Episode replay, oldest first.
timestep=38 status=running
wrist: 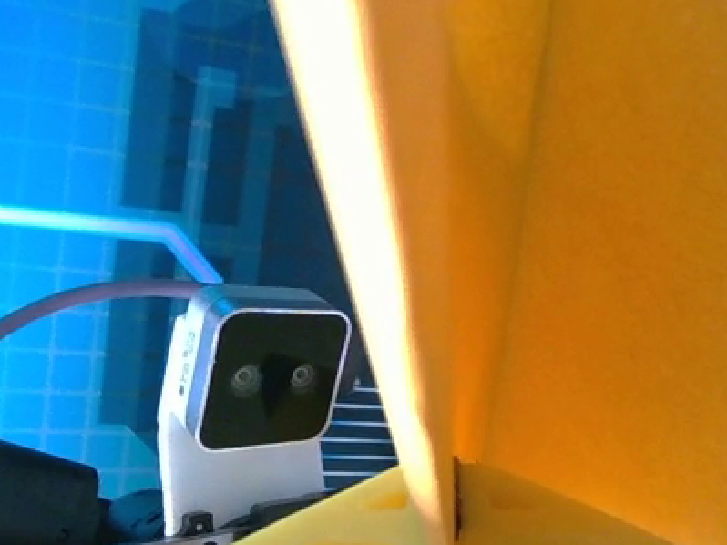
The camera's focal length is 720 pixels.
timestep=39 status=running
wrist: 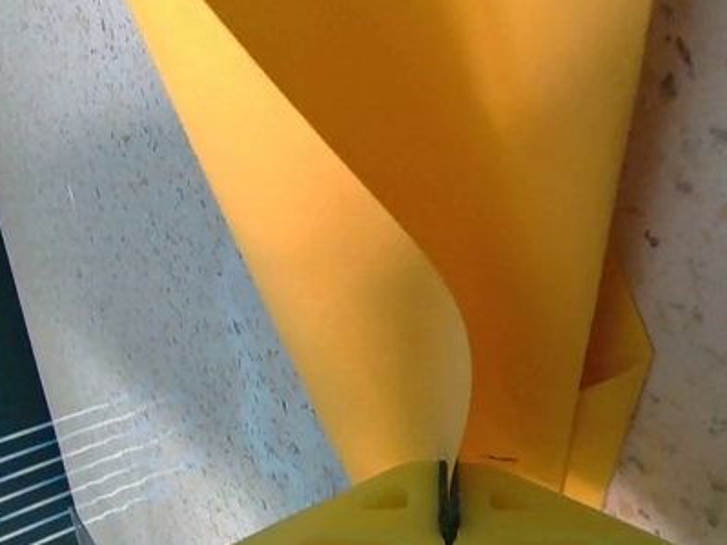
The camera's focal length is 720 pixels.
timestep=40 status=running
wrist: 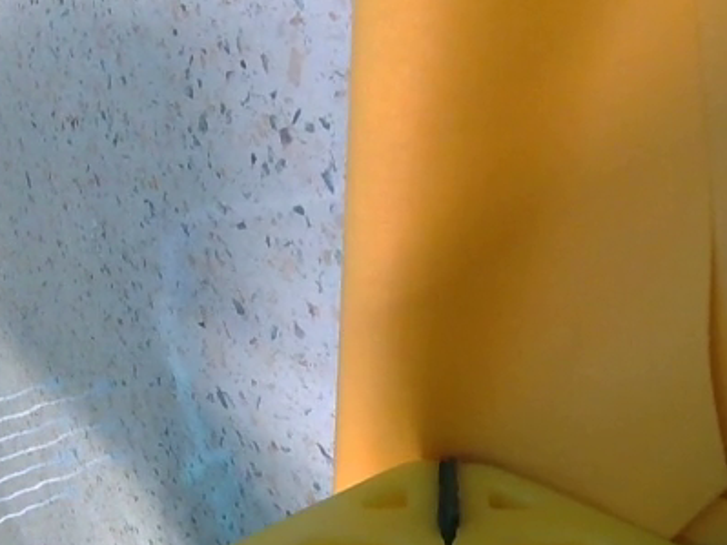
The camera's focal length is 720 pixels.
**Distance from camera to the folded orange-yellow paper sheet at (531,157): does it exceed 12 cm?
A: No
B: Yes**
A

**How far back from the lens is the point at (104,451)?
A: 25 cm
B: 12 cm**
A

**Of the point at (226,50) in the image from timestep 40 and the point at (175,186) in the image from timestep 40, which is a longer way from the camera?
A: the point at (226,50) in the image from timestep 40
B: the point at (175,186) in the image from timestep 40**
B

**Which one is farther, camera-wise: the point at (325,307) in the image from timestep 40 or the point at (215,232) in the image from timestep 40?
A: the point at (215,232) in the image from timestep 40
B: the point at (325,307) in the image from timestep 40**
A

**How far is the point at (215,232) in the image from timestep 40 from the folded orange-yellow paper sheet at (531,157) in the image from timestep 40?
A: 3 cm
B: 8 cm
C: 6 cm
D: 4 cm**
B

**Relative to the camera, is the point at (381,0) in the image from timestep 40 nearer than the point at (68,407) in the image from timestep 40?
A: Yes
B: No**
A

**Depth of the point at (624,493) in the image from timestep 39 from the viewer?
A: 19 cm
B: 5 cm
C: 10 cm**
C

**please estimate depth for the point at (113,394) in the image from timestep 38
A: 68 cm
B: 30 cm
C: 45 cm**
A

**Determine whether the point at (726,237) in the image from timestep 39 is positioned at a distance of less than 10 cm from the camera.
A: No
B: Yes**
B

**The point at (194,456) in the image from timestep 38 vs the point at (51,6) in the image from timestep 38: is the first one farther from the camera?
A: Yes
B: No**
B

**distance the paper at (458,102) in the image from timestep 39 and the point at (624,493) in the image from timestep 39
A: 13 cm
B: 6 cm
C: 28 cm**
B

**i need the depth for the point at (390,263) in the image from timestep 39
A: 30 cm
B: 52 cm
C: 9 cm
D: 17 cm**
C

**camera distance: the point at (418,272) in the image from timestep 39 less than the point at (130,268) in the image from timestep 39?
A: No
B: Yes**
B

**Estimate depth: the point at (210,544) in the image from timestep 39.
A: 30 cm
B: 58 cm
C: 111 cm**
A

